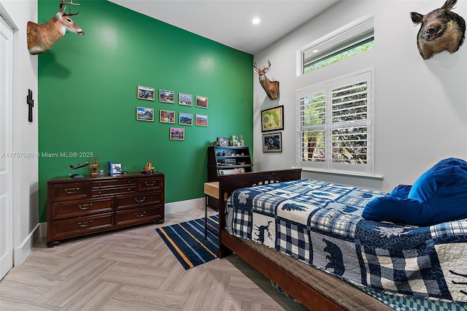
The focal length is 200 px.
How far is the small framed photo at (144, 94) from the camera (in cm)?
342.8
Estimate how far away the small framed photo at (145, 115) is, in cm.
342.8
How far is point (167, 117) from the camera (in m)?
3.643
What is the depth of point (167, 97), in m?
3.629
